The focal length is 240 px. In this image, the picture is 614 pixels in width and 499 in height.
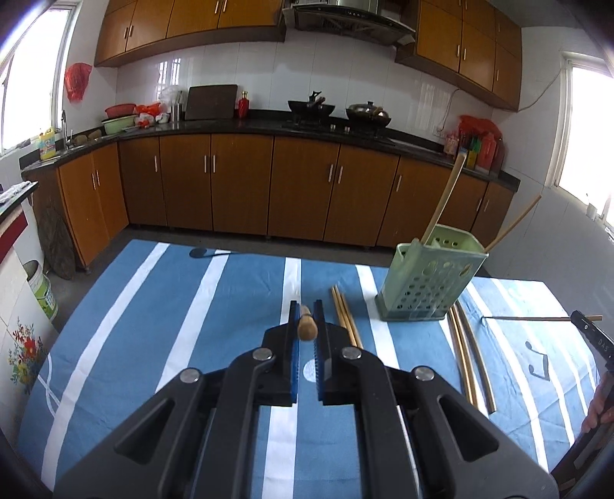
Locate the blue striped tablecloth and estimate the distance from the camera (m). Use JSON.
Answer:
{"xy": [154, 307], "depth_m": 0.290}

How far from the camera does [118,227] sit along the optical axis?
1.370 metres

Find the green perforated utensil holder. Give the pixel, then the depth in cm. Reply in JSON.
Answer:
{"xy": [432, 286], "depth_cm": 30.1}

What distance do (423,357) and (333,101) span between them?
1859 mm

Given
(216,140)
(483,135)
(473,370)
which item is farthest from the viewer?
(483,135)

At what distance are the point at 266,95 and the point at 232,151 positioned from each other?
0.703 metres

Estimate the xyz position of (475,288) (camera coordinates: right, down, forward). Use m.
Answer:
(0.391, 0.087, 0.439)

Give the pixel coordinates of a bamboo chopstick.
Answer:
[307, 326]

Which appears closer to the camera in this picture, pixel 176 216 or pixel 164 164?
pixel 164 164

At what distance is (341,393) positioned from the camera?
61mm

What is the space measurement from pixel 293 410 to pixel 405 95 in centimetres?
213.2

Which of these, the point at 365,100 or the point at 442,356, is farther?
the point at 365,100

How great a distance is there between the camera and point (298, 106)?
4.261ft

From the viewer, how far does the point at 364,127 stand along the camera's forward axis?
1414mm

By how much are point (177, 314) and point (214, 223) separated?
53.33 inches

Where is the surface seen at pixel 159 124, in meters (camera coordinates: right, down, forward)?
(-1.170, -0.997, 1.408)

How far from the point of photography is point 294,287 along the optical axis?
0.378 meters

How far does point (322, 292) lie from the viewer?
376 mm

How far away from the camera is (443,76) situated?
128.3 centimetres

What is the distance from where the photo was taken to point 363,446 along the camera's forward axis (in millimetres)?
40
